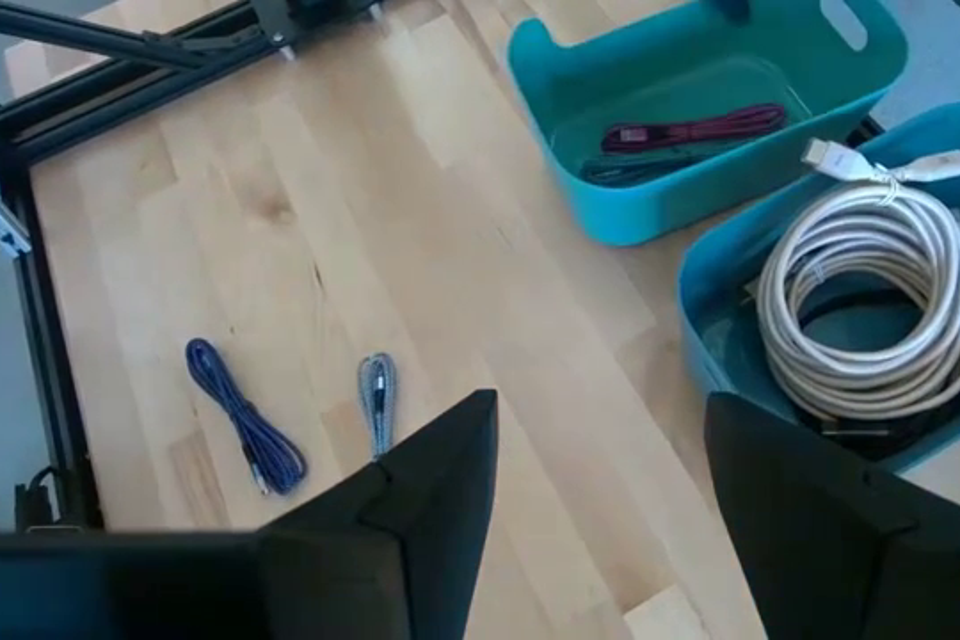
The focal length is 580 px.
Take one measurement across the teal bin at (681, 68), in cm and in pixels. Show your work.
True size ≈ 27.9 cm
Opposite edges: (539, 136), (875, 102)
Apparent size = √((875 - 539)² + (136 - 102)²) = 338 px
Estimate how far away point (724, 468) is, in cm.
9.8
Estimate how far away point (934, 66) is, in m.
1.629
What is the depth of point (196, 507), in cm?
45.5
